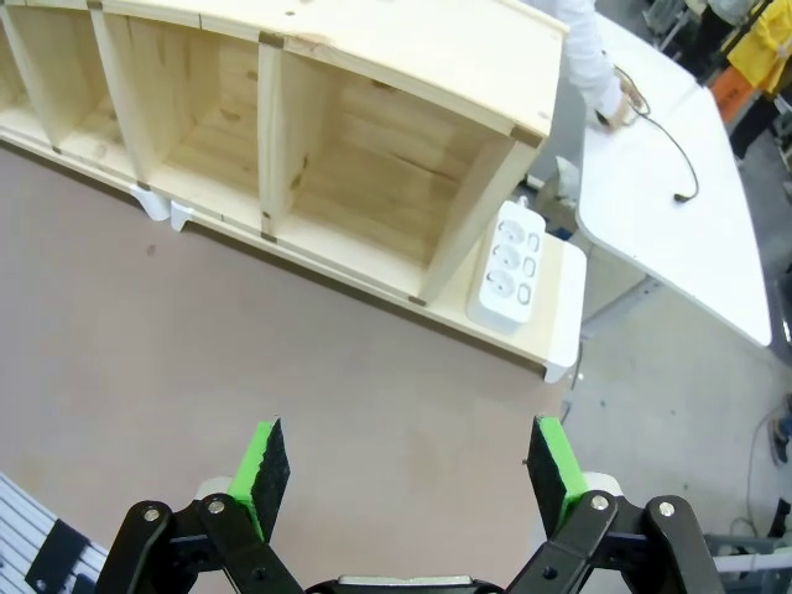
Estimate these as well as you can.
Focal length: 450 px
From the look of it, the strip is 0.54 meters from the camera.
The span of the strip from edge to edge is 0.08 meters.
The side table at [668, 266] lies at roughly 0.77 meters from the camera.
